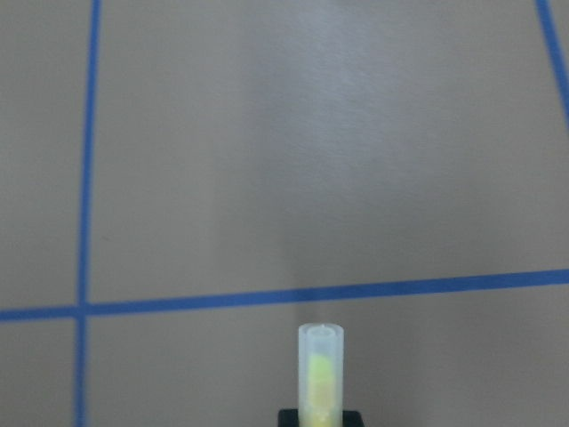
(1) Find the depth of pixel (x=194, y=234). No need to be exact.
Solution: 13 in.
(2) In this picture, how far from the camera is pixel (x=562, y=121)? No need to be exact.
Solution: 12 in.
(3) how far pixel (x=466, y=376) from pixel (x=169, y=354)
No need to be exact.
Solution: 9 in.
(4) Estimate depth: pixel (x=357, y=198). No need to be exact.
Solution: 13 in.
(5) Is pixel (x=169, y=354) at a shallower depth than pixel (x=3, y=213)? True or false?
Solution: True.
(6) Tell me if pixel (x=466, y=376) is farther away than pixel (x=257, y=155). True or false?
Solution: False.
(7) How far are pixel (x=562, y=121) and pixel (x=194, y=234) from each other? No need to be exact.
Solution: 12 in.
